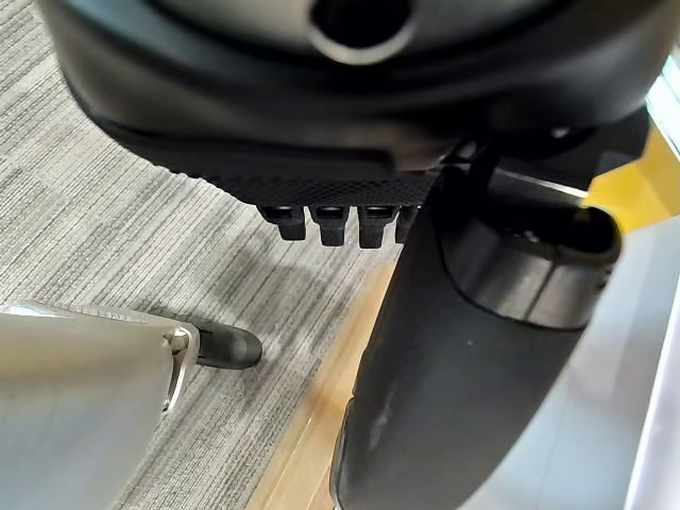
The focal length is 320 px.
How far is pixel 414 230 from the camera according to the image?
0.076m

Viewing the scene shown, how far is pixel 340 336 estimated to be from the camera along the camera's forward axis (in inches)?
23.13

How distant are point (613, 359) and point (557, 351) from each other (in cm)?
17.5

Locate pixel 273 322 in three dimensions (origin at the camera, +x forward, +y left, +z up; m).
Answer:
(0.550, 0.142, -0.092)

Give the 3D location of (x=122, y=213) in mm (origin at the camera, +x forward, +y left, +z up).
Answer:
(510, 371, 88)

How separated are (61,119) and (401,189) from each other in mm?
675

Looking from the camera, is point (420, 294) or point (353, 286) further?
point (353, 286)

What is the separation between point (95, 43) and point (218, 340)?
0.502m

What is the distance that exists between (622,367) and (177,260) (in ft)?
1.829

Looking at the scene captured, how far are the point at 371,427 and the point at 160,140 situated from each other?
93 mm

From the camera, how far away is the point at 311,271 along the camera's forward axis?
0.581 metres

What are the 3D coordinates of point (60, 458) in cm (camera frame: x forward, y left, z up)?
(10.8, 10.1, -6.5)

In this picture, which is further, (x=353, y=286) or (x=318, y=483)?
(x=353, y=286)

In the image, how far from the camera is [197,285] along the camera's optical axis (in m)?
0.521

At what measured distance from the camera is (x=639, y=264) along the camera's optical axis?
22.2cm

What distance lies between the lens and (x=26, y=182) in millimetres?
482

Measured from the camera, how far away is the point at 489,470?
0.300 ft

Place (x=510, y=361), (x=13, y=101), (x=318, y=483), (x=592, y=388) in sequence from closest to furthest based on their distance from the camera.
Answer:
1. (x=510, y=361)
2. (x=592, y=388)
3. (x=318, y=483)
4. (x=13, y=101)

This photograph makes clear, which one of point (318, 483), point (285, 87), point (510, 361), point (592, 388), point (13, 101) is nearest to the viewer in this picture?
point (285, 87)

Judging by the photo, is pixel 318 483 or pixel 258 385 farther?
pixel 258 385

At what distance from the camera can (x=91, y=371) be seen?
124 millimetres

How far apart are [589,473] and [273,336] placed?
459 mm

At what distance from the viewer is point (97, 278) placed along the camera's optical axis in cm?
49.0
